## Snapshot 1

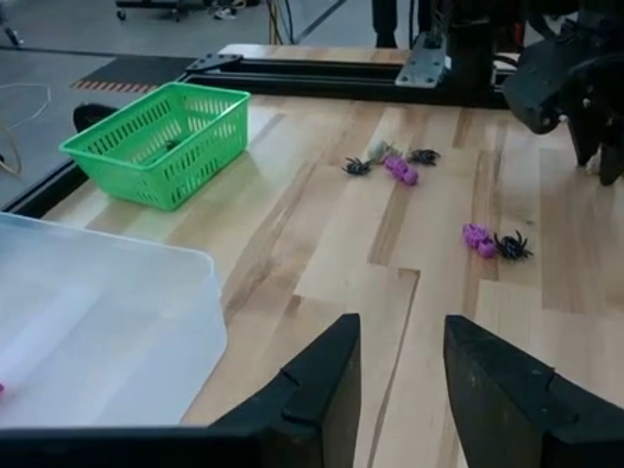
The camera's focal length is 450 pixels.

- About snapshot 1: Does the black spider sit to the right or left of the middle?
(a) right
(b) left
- a
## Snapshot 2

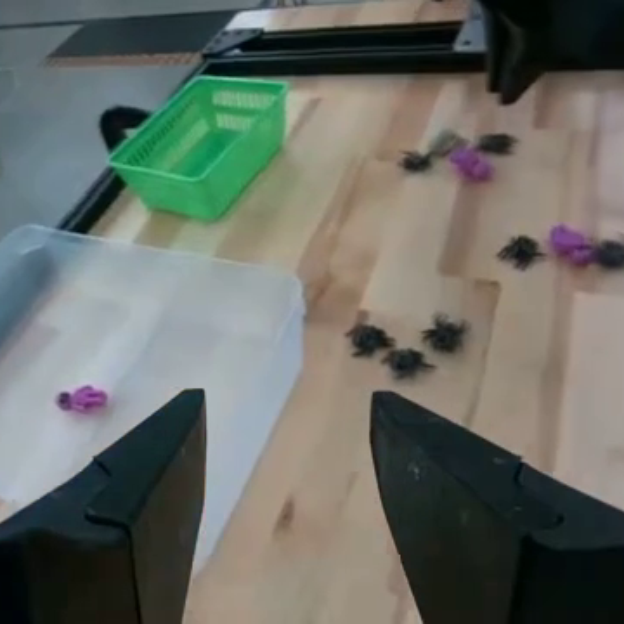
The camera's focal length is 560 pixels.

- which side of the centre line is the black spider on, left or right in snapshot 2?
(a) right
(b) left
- a
